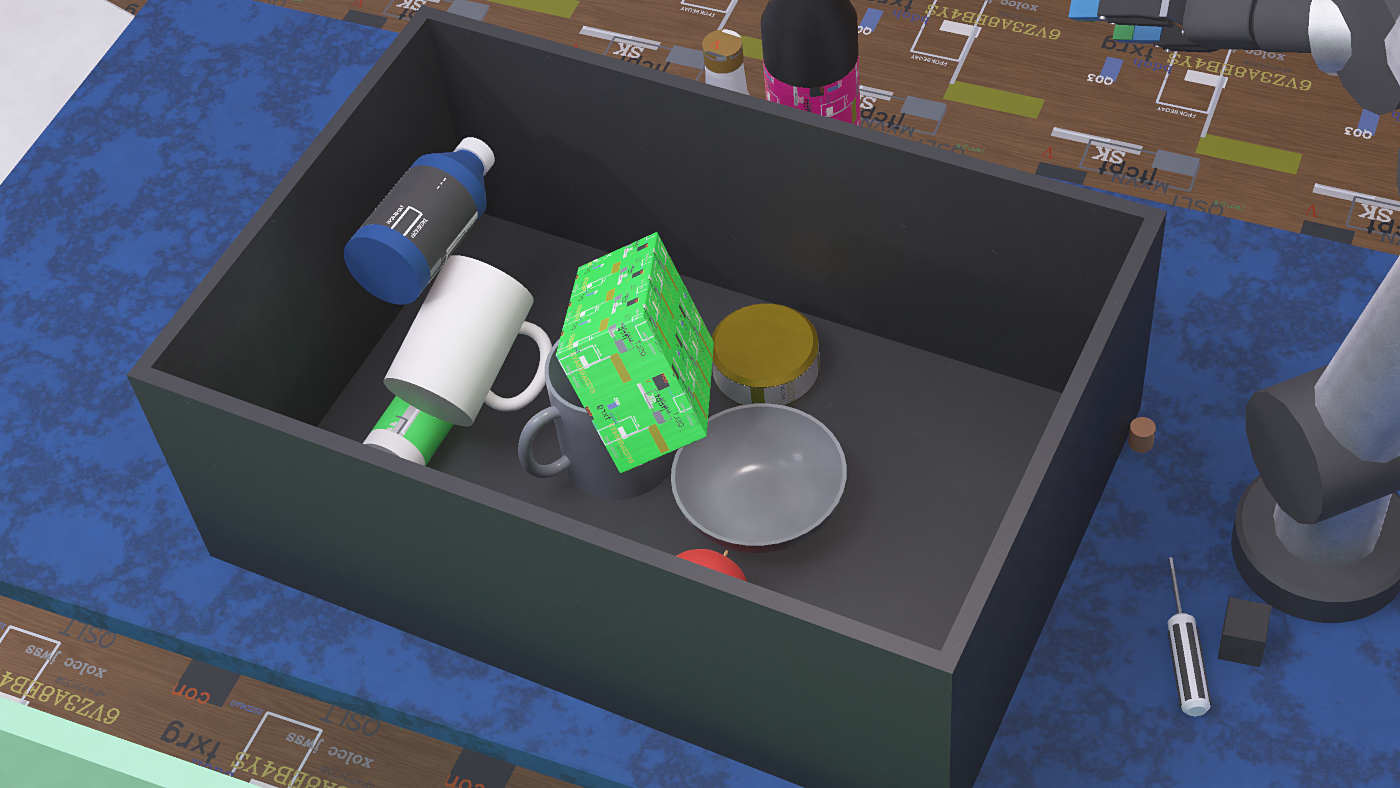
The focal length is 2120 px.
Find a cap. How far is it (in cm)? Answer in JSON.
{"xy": [1141, 434], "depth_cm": 159.4}
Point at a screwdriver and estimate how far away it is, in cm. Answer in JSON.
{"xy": [1187, 657], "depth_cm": 147.3}
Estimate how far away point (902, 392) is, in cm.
165.8
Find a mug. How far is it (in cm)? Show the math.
Position in the image: (465, 343)
Opposite edges: (444, 420), (516, 281)
Size in pixels = √((516 - 444)² + (420 - 281)²) = 157 px
Actual size ≈ 11.8 cm
Depth = focal length · actual size / size in pixels = 2120 · 11.8 / 157 = 159.3 cm
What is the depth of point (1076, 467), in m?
1.439
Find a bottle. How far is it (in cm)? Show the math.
Position in the image: (420, 222)
Opposite edges: (392, 190), (459, 243)
Size in pixels = √((459 - 392)² + (243 - 190)²) = 85 px
Actual size ≈ 6.3 cm
Depth = focal length · actual size / size in pixels = 2120 · 6.3 / 85 = 157.1 cm
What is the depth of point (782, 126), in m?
1.558
